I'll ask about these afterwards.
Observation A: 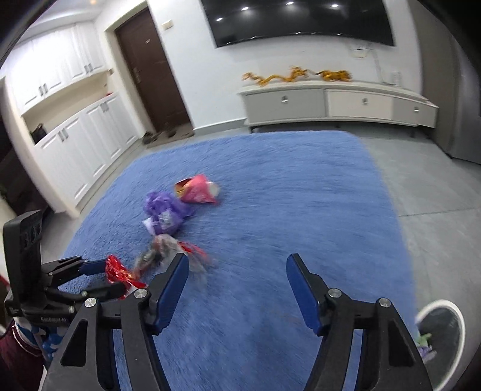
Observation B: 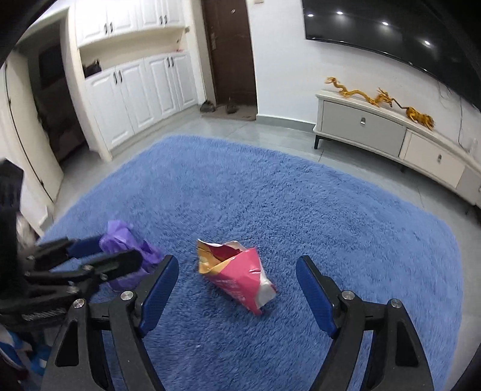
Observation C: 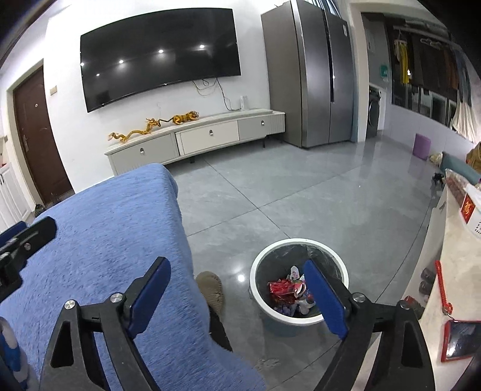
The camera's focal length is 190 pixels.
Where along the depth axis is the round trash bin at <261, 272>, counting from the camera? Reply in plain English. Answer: Maybe 46.6 cm.
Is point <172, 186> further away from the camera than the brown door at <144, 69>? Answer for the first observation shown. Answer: no
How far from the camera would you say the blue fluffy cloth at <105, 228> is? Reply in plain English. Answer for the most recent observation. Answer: Depth: 28.8 cm.
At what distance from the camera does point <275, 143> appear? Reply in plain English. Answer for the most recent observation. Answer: Roughly 201.2 cm.
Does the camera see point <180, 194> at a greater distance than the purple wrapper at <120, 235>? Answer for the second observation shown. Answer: yes
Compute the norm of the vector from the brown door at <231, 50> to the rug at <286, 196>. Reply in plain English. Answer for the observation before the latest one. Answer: 245.5 cm
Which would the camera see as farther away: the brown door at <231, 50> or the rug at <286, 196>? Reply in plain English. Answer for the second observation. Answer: The farther one is the brown door.
